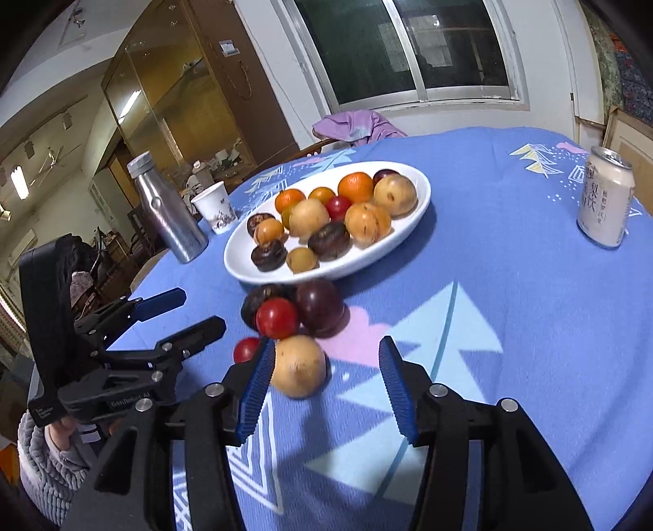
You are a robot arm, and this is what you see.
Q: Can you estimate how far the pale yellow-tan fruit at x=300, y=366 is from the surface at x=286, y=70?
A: 1574 millimetres
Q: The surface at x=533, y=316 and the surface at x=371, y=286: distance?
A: 139 millimetres
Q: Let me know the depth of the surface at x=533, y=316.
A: 135 millimetres
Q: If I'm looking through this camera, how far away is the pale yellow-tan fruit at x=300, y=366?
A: 152 millimetres
